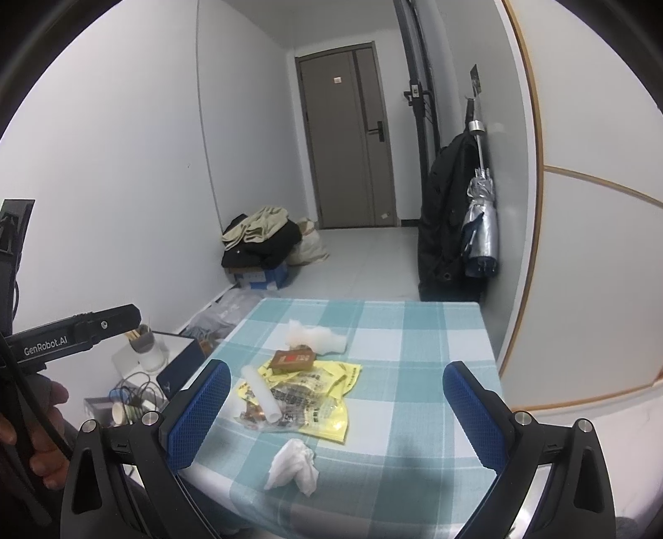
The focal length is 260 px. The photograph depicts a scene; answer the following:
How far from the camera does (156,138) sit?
90.9 cm

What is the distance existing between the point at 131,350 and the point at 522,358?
51.72 inches

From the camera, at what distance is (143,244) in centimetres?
92.8

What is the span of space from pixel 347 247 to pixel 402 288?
84.0 cm

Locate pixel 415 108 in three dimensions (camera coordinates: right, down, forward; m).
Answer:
(0.332, -0.659, 0.852)

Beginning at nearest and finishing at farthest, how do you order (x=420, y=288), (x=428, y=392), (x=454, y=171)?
(x=428, y=392), (x=454, y=171), (x=420, y=288)

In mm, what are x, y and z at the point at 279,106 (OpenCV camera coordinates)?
(-492, -1544, 2033)

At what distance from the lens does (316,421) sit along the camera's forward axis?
0.239 meters

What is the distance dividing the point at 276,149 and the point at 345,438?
88.58 inches

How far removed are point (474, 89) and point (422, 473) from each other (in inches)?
28.64

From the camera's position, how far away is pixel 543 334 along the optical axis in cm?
36.1

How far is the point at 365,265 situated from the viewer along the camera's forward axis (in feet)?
5.679

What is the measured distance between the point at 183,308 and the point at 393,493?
128.7 cm

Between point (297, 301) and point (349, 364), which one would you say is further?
point (297, 301)

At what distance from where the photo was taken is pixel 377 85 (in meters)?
2.021

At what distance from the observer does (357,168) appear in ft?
8.057

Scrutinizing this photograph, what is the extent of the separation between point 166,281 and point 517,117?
1.367 metres

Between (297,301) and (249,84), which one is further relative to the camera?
(249,84)

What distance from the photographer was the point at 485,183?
0.435 m

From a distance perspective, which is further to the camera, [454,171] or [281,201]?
[281,201]

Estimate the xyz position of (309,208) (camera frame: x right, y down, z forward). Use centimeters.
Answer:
(-24.2, -66.4, 272.8)

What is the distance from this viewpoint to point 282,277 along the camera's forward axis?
64.04 inches

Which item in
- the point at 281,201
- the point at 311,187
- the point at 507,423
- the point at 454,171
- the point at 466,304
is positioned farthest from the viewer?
the point at 311,187
